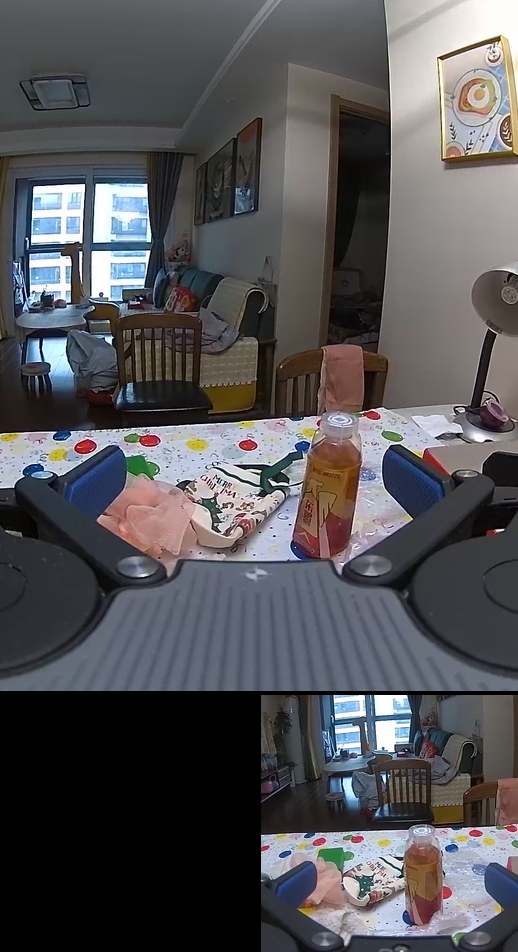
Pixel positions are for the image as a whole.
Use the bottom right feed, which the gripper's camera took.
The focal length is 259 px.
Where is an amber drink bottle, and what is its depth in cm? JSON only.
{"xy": [422, 873], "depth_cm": 39.8}
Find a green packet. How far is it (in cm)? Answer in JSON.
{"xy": [331, 855], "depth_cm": 64.5}
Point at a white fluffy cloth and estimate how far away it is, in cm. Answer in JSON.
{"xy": [338, 917], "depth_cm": 40.7}
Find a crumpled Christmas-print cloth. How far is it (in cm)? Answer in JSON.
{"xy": [377, 880], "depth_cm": 56.5}
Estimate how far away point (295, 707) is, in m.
4.391
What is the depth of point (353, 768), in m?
3.449
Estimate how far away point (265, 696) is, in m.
3.774
